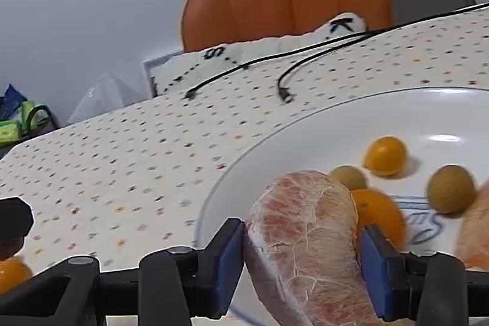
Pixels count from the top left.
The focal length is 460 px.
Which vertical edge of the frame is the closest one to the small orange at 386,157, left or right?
Right.

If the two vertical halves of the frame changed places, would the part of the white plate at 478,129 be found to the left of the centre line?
Yes.

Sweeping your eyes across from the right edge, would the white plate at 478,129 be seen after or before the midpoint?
Before.

